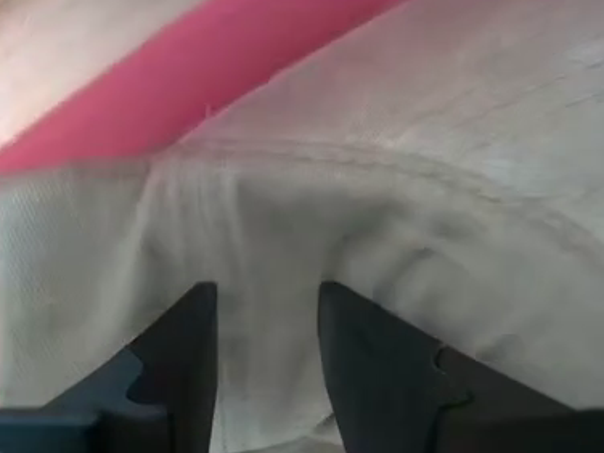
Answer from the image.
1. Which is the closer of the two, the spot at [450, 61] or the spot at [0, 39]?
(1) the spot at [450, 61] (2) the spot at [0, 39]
(1)
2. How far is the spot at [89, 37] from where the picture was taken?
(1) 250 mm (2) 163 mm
(2)
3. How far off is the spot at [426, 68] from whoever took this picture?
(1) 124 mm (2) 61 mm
(1)
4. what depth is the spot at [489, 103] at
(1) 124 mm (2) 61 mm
(1)
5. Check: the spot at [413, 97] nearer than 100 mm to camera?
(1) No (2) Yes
(1)
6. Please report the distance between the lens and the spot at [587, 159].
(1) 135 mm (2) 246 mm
(1)
